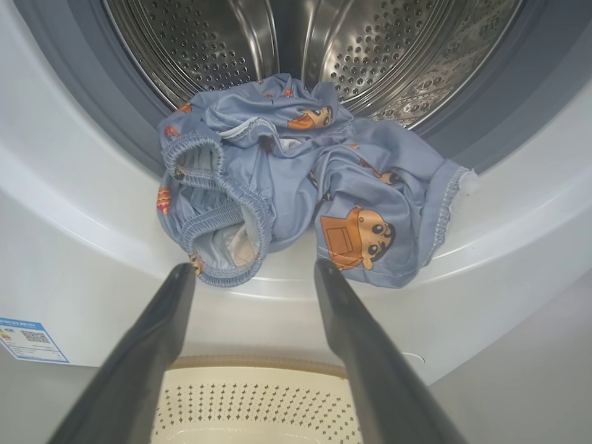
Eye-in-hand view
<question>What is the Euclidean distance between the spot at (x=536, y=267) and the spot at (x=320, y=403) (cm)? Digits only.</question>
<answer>26.2</answer>
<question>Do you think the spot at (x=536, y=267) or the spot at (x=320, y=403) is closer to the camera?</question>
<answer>spot at (x=536, y=267)</answer>
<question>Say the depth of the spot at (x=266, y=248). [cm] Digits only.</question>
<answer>19.6</answer>
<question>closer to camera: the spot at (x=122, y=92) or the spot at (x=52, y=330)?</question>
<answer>spot at (x=122, y=92)</answer>
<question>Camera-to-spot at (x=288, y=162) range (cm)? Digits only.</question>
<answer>20.9</answer>
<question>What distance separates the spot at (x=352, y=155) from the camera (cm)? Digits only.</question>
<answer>21.9</answer>
